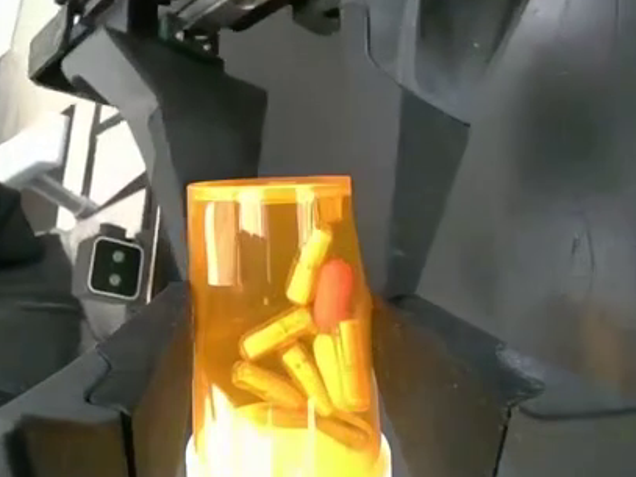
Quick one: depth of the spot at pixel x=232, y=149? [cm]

14.7

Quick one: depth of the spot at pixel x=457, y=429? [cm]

7.4

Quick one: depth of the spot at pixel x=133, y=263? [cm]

37.7

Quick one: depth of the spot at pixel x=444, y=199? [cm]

10.2

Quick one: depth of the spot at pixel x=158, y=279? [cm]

38.3

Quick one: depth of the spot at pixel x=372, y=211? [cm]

9.2

